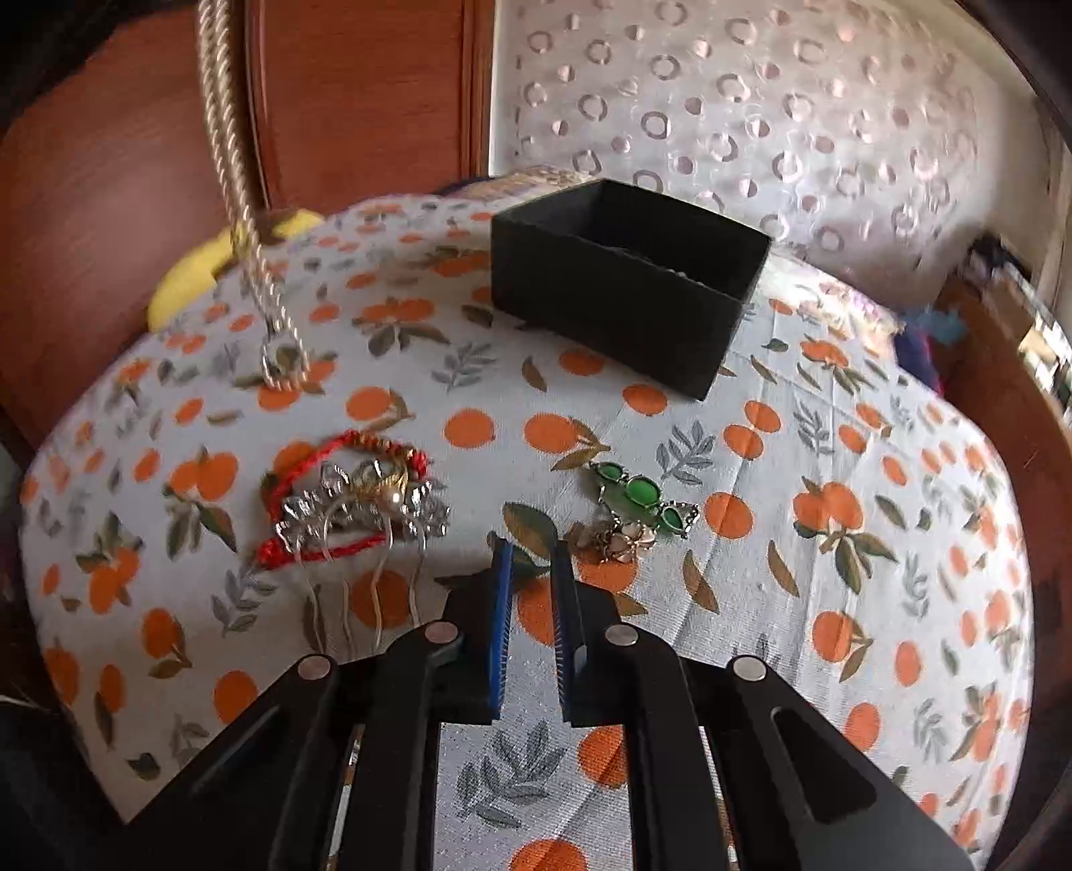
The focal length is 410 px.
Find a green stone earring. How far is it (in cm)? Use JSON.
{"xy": [642, 491], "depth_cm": 14.7}
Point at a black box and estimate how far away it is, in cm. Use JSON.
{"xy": [642, 277], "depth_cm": 15.8}
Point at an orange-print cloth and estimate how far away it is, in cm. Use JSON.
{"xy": [854, 549], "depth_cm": 13.8}
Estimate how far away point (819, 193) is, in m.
1.264
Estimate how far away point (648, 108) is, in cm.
137.5
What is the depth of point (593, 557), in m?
0.136
